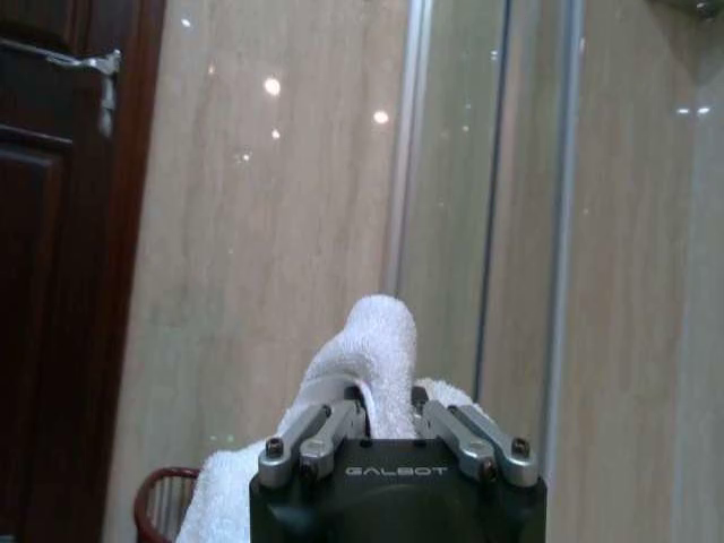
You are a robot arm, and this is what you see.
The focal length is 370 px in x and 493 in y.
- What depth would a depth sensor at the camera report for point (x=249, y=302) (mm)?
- 784 millimetres.
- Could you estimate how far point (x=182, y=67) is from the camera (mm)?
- It's 768 millimetres away.
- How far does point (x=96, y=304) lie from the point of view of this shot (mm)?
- Point (x=96, y=304) sits about 709 millimetres away.
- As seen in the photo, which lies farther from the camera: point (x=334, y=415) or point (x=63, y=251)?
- I think point (x=63, y=251).
